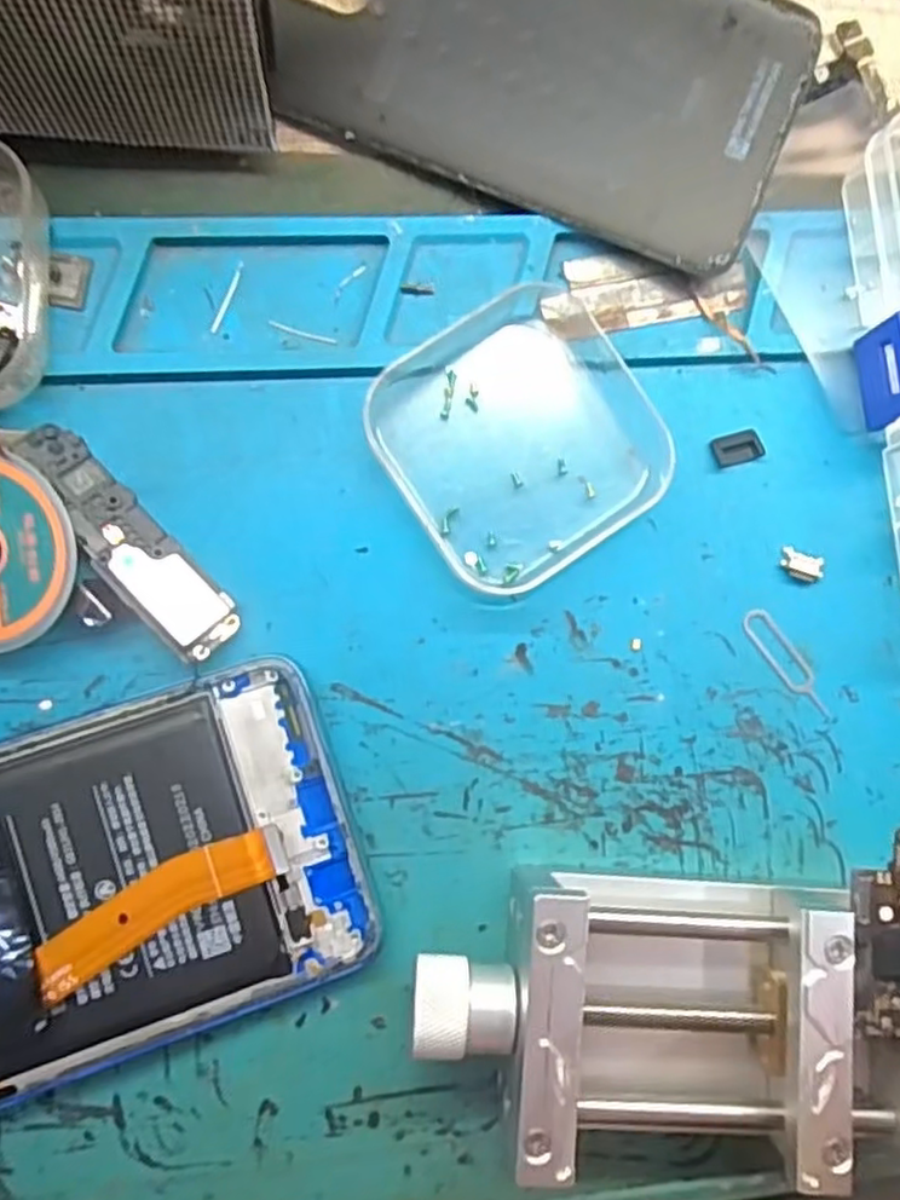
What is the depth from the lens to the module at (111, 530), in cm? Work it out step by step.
Opposite edges: (21, 434), (219, 646)
Real size across the line of sight ≈ 6.9 cm
Apparent size = √((219 - 21)² + (646 - 434)²) = 290 px
Focal length ≈ 820 px
Depth = focal length × real size / apparent size = 820 × 6.9 / 290 = 19.5 cm
